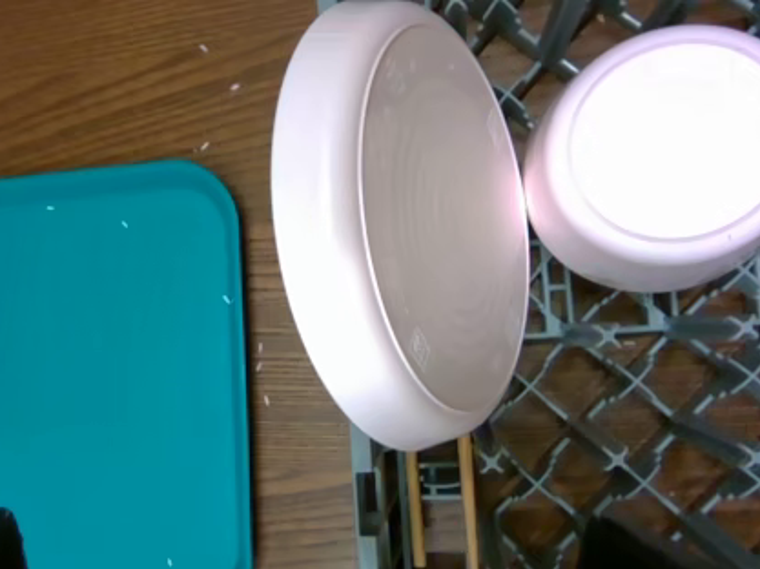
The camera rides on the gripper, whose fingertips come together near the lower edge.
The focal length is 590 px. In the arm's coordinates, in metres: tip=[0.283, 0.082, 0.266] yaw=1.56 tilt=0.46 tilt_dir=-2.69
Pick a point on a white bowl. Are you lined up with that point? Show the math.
White bowl: at (675, 146)
Where the gripper would land: (374, 422)
Gap right in the picture ~ 0.113 m
Gap up in the picture ~ 0.106 m
Picture right, in the arm's axes = (cos(yaw), sin(yaw)) = (cos(1.56), sin(1.56)) = (0.011, 1.000)
Picture up, in the arm's axes = (-sin(yaw), cos(yaw)) = (-1.000, 0.011)
Move = gap right * picture right + gap up * picture up = 0.113 * (0.011, 1.000) + 0.106 * (-1.000, 0.011) = (-0.105, 0.114) m
New position = tip + move = (0.283, 0.082) + (-0.105, 0.114) = (0.178, 0.196) m
Length of the move = sqrt((-0.105)**2 + 0.114**2) = 0.155 m
Lined up (within 0.02 m)? 0.155 >= 0.02, so no
